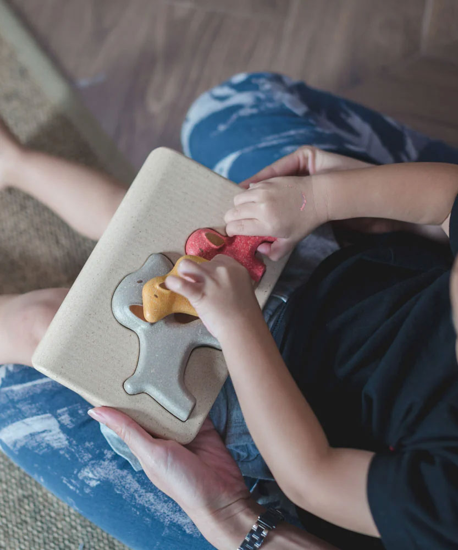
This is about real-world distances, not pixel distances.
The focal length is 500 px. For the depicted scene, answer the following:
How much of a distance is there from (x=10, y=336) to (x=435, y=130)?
2.80 feet

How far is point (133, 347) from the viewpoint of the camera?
0.49 metres

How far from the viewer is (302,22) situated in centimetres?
105

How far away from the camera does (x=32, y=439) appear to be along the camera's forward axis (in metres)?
0.57

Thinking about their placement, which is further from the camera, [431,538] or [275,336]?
[275,336]

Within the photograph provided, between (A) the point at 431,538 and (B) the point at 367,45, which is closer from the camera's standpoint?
(A) the point at 431,538

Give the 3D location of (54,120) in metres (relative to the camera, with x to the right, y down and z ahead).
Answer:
(-0.32, -0.28, 0.91)

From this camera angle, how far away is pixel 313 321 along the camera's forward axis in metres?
0.53

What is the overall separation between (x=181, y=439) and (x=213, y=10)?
2.94 ft

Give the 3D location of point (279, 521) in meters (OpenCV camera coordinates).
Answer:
(0.05, 0.25, 0.51)

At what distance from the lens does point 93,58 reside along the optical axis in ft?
3.23

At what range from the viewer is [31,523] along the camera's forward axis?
718mm

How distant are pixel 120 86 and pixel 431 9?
0.68m

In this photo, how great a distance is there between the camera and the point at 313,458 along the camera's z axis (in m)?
0.43

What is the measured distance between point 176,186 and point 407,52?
0.76 meters

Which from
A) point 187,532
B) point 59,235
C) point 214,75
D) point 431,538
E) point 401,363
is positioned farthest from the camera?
point 214,75

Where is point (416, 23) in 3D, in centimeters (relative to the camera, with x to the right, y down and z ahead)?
(40, -53, 106)

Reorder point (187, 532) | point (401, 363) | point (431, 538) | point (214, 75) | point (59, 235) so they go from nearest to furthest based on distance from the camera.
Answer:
point (431, 538) < point (401, 363) < point (187, 532) < point (59, 235) < point (214, 75)

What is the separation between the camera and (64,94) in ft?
3.06

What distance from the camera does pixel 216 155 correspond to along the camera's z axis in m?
0.71

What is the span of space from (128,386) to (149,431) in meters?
0.05

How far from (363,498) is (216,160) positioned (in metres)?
0.48

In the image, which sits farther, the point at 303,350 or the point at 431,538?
the point at 303,350
